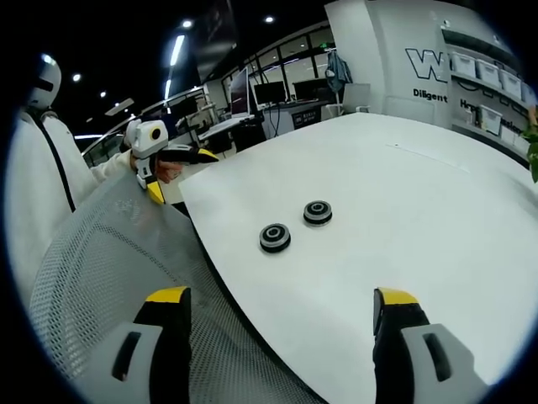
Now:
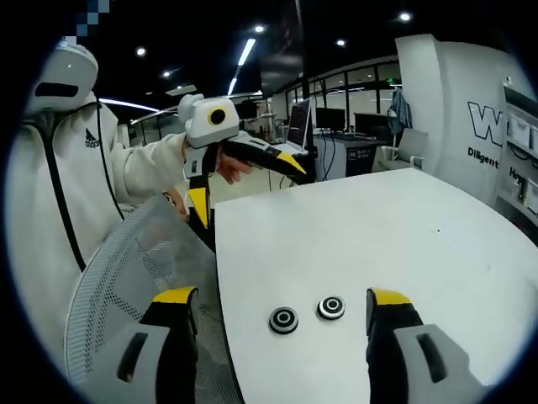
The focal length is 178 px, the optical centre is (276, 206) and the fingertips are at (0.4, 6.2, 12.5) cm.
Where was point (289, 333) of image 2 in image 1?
[282, 249]
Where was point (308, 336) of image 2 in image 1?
[301, 247]
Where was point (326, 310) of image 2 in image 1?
[312, 213]
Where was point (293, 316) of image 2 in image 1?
[283, 229]
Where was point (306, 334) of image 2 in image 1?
[299, 245]
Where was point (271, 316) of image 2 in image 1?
[260, 236]
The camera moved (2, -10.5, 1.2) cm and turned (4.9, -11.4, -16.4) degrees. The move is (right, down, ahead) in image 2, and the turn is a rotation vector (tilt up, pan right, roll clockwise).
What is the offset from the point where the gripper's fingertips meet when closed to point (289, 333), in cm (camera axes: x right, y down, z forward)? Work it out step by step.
In image 1: (282, 249)
Lens distortion: too large to triangulate
Depth: about 21.7 cm
Right of the camera: about 2.0 cm
Down from the camera: about 19.0 cm
Offset = (right, down, depth) - fingertips = (2.0, 19.0, 21.7) - (0.4, 6.2, 12.5) = (1.6, 12.8, 9.2) cm
Would the fingertips close on that exact spot? no
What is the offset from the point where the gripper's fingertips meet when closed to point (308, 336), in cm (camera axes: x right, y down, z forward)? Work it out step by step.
In image 1: (301, 247)
Lens distortion: too large to triangulate
Depth: about 21.0 cm
Right of the camera: about 4.7 cm
Down from the camera: about 19.2 cm
Offset = (right, down, depth) - fingertips = (4.7, 19.2, 21.0) - (0.4, 6.2, 12.5) = (4.3, 13.0, 8.5) cm
Would the fingertips close on that exact spot? no
